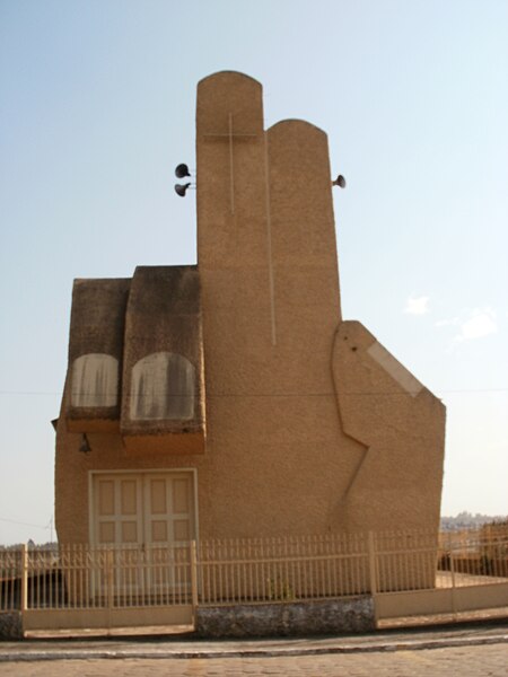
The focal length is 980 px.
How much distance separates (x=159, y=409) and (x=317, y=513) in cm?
329

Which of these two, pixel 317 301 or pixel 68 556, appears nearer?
pixel 68 556

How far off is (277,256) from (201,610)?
6.60m

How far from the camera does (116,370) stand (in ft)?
50.7

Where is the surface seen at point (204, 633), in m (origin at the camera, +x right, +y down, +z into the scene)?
(-0.66, 3.95, 13.12)

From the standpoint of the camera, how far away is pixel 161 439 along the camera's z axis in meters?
15.0

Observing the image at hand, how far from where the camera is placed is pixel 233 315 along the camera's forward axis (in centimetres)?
1689

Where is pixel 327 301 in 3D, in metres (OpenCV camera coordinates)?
(1.29, -0.64, 17.06)

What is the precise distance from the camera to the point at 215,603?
13.7m

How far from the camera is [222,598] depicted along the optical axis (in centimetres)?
1519

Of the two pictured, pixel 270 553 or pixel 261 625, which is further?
pixel 270 553

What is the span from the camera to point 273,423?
16.4 meters

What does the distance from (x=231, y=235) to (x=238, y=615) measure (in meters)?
6.85

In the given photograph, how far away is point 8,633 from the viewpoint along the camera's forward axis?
12.9 m

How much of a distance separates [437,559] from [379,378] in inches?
122

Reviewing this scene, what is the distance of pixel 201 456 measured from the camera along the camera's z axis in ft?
53.0

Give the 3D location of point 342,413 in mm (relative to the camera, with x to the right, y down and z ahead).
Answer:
(1481, 1254, 16375)

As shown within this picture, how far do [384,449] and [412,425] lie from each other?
62cm

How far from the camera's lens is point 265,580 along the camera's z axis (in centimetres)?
1488

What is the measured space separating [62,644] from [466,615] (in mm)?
5571

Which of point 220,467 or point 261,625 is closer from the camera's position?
point 261,625
